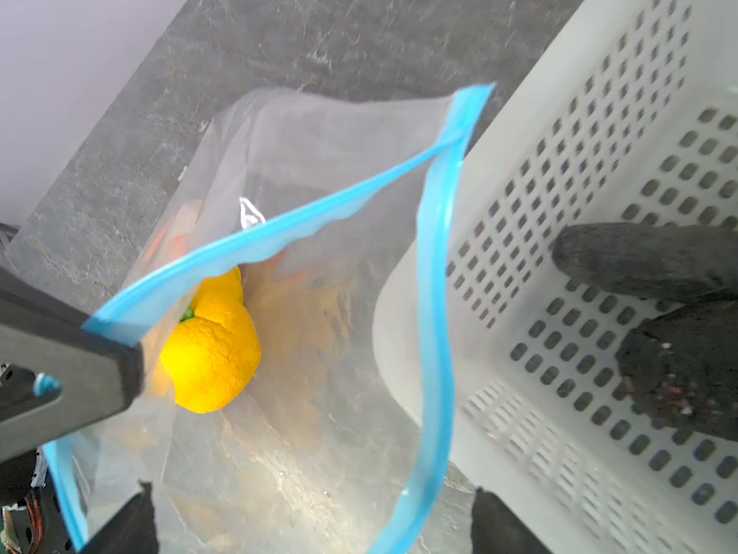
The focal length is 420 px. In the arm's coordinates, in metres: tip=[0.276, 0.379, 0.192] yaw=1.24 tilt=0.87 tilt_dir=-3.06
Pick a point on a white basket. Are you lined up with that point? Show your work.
White basket: pixel (736, 549)
Going straight down, the gripper lands at: (436, 456)
Offset right in the image: about 0.130 m
Offset up in the image: about -0.034 m
Image right, in the arm's axes = (cos(yaw), sin(yaw)) = (cos(1.24), sin(1.24)) = (0.325, 0.946)
Image up, in the arm's axes = (-sin(yaw), cos(yaw)) = (-0.946, 0.325)
Move = offset right * image right + offset up * image up = 0.130 * (0.325, 0.946) + (-0.034) * (-0.946, 0.325) = (0.074, 0.112) m
Goal = tip + move = (0.276, 0.379) + (0.074, 0.112) = (0.350, 0.491) m
Length of the move = sqrt(0.074^2 + 0.112^2) = 0.134 m
Lined up (within 0.02 m)? 0.134 >= 0.02, so no
